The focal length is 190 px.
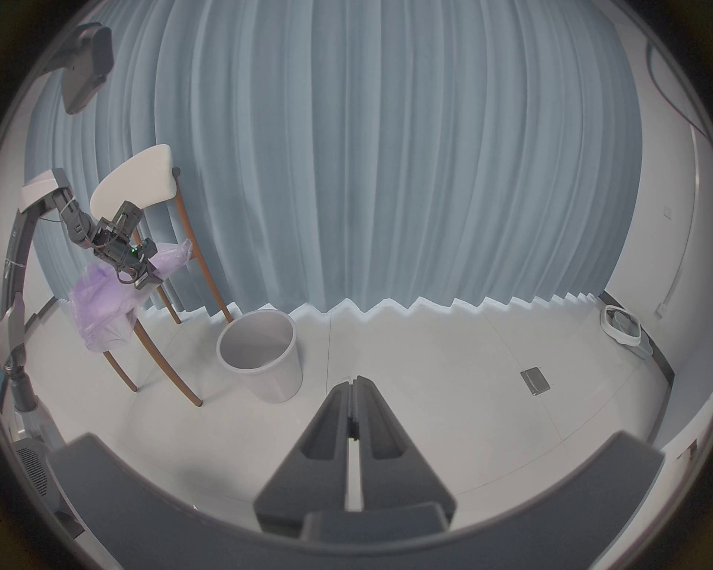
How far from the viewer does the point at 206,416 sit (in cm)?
45.1

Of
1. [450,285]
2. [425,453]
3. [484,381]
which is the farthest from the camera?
[450,285]

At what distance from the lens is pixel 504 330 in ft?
2.361

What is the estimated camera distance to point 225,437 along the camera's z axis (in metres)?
0.407

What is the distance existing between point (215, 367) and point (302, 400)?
397 mm

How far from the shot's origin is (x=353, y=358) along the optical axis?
2.227 feet

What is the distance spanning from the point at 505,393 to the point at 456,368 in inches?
7.95

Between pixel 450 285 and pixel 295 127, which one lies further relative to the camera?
pixel 450 285

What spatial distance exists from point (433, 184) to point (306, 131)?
1.426 ft

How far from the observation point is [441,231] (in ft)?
2.262

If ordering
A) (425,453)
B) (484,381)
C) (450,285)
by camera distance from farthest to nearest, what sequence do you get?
(450,285) → (484,381) → (425,453)

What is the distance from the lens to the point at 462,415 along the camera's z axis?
465 millimetres

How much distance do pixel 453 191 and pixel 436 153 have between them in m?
0.154

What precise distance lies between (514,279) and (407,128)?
0.861 metres

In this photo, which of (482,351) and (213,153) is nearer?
(213,153)

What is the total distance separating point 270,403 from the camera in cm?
52.4

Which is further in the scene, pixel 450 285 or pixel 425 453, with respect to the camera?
pixel 450 285

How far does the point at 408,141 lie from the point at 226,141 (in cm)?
60.8

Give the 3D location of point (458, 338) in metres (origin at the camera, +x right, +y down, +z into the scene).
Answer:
(0.421, 0.219, 0.713)

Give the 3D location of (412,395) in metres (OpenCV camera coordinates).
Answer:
(0.179, 0.347, 0.543)

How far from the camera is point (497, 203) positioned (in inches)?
23.87

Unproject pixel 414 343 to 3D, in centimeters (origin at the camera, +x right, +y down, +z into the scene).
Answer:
(22.8, 22.7, 71.7)

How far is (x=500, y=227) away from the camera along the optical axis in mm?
662
